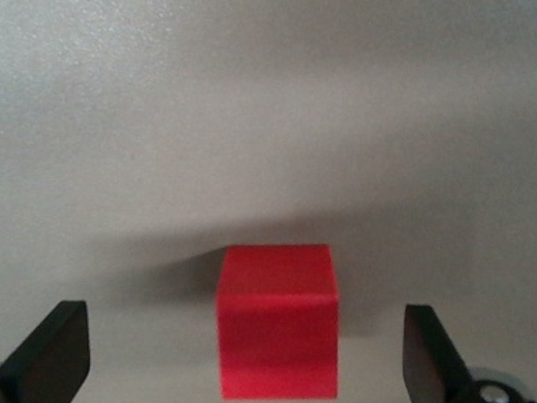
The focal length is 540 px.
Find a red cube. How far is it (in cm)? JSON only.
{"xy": [277, 320], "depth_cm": 14.1}
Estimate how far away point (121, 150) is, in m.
0.171
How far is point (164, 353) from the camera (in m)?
0.185
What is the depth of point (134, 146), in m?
0.170
